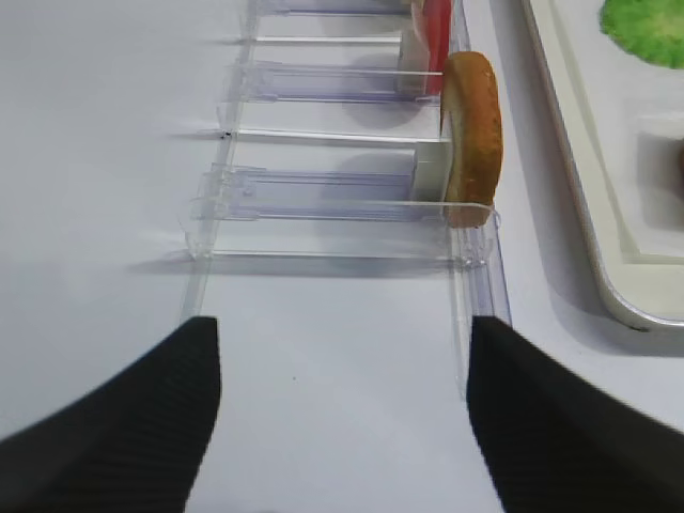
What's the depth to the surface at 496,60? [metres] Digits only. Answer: 0.425
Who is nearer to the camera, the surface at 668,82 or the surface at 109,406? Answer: surface at 109,406
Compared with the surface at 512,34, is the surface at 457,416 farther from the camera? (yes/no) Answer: No.
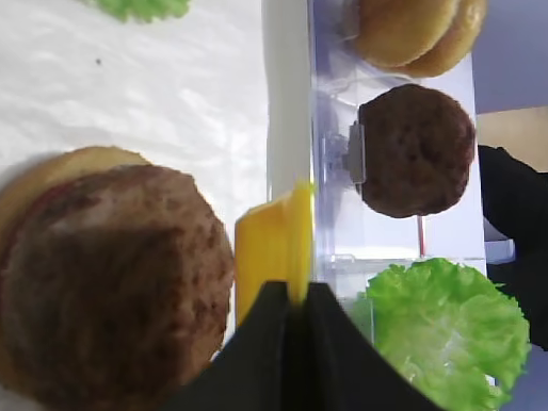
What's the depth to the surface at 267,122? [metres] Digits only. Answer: 0.300
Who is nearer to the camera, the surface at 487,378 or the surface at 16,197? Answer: surface at 16,197
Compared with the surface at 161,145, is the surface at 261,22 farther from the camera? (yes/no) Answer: Yes.
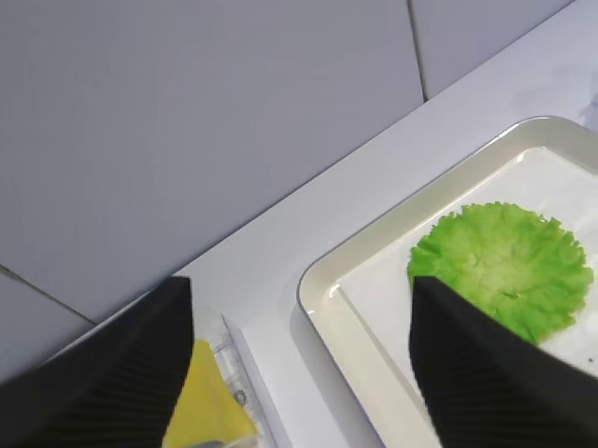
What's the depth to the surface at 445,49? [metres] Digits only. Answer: 0.433
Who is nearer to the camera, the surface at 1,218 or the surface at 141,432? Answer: surface at 141,432
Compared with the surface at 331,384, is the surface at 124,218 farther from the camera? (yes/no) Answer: Yes.
